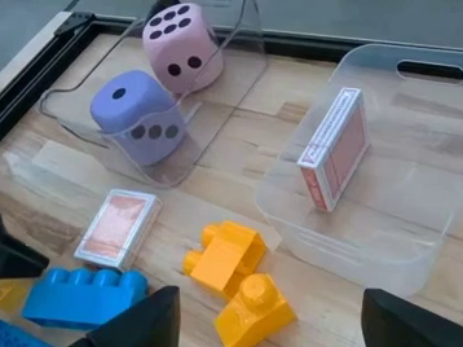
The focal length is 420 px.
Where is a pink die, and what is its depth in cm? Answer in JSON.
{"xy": [179, 43], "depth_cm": 49.9}
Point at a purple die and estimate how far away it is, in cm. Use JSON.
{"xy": [133, 108], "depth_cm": 45.0}
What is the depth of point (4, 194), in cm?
59.2
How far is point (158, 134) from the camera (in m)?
0.48
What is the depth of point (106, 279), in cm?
41.5
